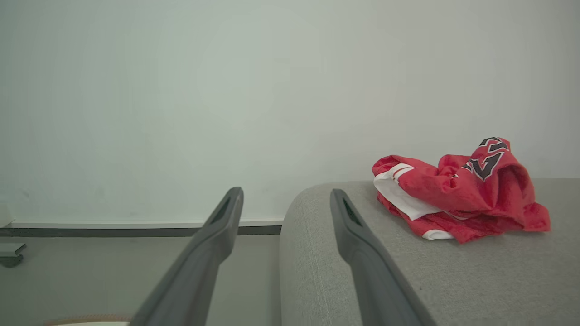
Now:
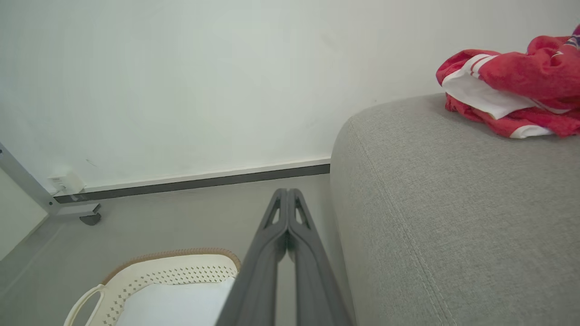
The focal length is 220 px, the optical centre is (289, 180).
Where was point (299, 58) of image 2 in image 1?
[264, 130]
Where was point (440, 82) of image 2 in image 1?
[373, 177]
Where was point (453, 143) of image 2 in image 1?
[378, 236]
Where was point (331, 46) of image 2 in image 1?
[292, 125]
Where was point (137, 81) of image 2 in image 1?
[101, 125]
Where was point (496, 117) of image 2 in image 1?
[412, 219]
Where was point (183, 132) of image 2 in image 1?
[139, 179]
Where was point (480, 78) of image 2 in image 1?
[399, 185]
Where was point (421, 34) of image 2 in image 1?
[367, 127]
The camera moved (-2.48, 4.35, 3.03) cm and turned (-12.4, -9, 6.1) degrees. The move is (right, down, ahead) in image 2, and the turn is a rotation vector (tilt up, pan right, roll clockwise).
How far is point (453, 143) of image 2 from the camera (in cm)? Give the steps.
Match in image 1: (378, 236)
Lens distortion: small
With the camera's turn undone = (378, 236) rotated by (12.4, 9, -6.1) degrees = (422, 178)
Parallax in y = 178 - 143 = 35 px
Pixels from centre = 178 - 180 = -2 px
Depth = (focal length * move down - pixels from centre * move ahead) / parallax = (220 * 4.35 - (-2) * 3.03) / 35 = (957 - (-6.06)) / 35 = 963.06 / 35 = 27.5 cm
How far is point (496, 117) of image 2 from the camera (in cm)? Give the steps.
Match in image 1: (412, 219)
Lens distortion: too large to triangulate
Depth ≈ 25.1 cm
